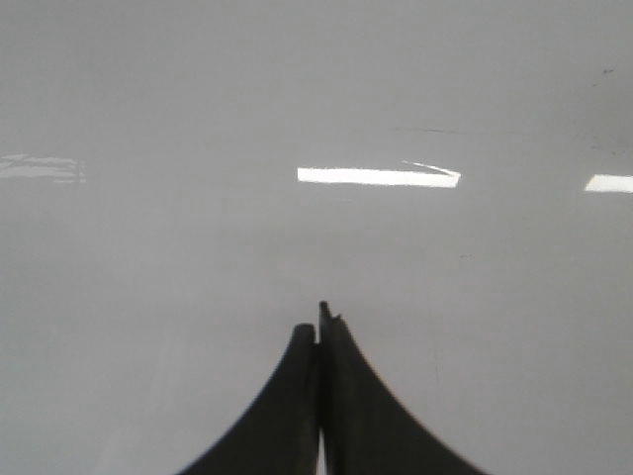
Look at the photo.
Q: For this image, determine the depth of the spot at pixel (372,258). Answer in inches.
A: 15.5
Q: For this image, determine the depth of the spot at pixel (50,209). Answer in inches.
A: 16.0
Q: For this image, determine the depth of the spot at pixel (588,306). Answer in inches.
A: 15.2
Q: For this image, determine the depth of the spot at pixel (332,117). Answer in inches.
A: 15.4
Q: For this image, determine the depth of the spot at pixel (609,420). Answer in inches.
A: 15.3
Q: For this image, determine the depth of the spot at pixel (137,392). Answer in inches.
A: 16.2
